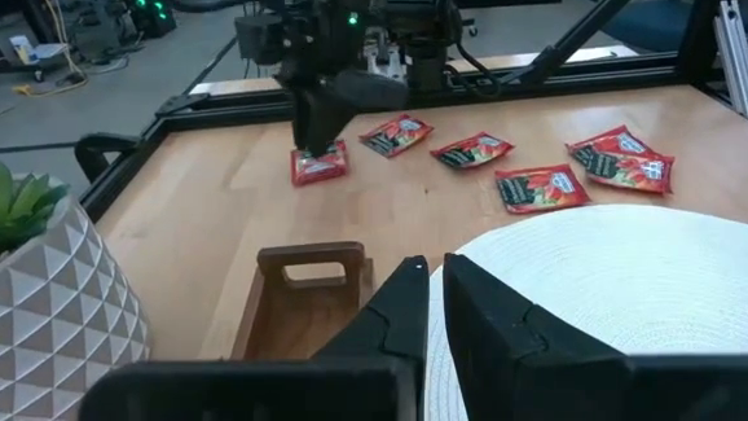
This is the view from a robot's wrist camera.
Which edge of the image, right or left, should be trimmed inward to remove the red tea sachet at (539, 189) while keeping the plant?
Right

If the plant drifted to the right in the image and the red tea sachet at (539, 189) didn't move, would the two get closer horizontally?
Yes

